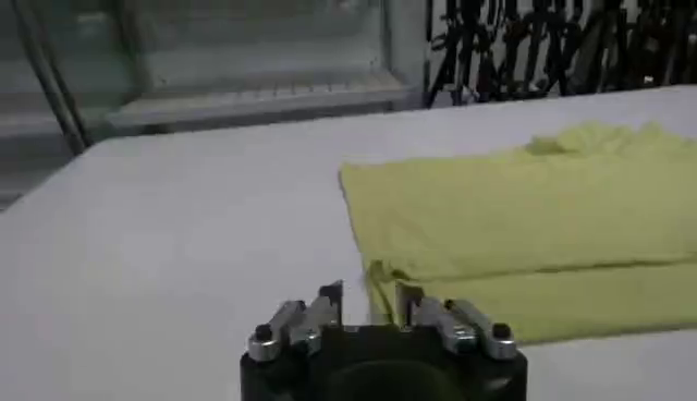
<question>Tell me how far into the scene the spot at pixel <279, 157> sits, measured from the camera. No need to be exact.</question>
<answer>Roughly 0.54 metres.</answer>
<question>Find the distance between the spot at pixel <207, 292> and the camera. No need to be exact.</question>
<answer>Close to 0.30 metres.</answer>
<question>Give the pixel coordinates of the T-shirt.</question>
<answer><523, 214></answer>
